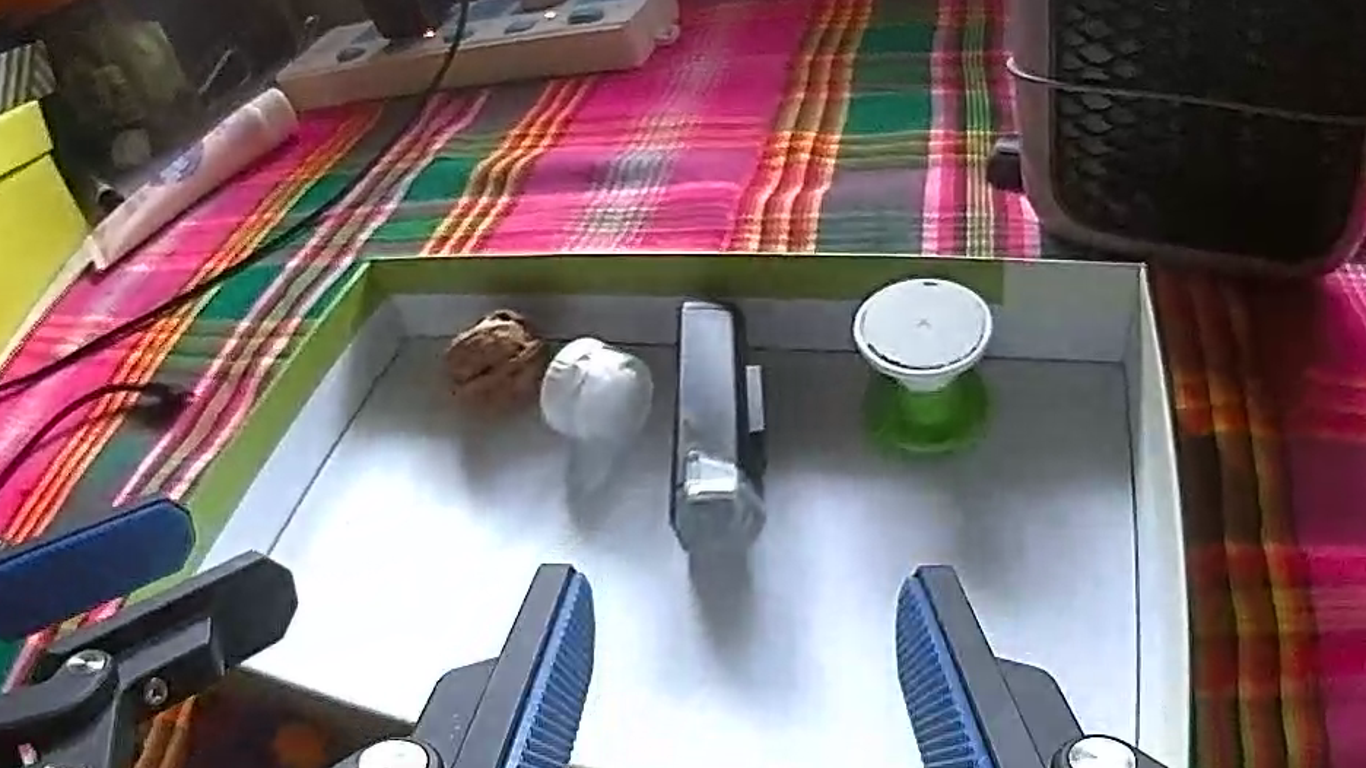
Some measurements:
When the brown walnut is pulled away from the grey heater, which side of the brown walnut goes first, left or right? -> left
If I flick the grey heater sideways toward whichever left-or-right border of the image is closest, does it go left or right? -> right
